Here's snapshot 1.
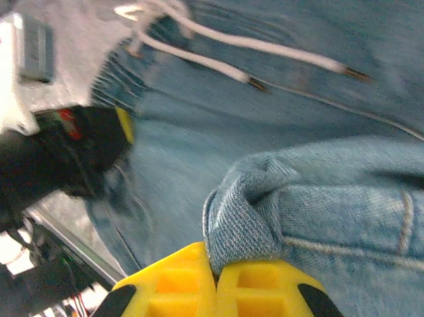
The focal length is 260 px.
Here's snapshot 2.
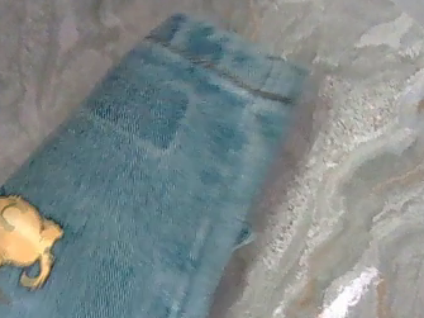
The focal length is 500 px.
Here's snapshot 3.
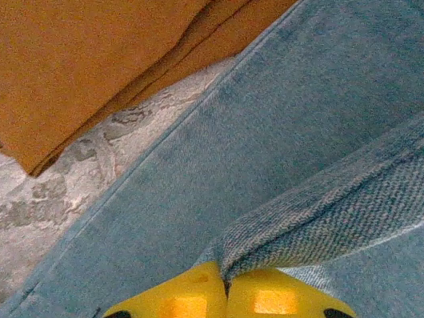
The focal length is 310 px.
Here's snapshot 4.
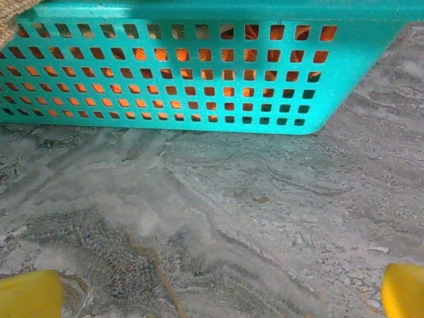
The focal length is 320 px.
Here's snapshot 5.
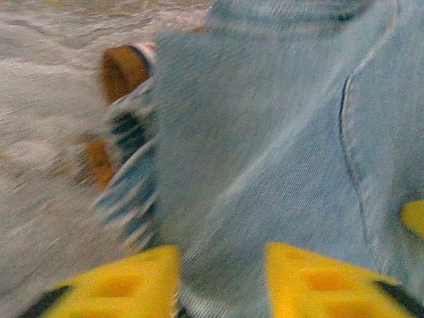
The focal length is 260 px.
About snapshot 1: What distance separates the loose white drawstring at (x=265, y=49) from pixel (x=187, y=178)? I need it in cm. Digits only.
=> 13.8
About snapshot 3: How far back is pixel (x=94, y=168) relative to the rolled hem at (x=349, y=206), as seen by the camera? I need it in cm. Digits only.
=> 17.9
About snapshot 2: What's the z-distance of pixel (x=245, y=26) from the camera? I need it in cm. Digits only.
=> 21.9
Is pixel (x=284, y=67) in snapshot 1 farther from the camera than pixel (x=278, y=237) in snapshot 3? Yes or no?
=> Yes.
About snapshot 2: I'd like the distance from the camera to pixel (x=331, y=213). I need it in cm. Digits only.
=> 22.2
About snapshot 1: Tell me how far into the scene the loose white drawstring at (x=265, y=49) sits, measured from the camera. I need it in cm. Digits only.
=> 21.4
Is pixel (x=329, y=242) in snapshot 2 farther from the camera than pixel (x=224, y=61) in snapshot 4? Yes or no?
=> Yes.
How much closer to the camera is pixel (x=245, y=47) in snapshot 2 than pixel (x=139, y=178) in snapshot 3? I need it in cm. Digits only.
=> 3.8
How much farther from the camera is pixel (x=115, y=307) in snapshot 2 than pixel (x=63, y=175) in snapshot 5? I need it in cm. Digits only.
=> 9.1
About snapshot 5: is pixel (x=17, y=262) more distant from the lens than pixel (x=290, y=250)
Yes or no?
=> Yes.
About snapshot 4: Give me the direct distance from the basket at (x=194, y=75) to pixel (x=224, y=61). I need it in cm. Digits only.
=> 1.9
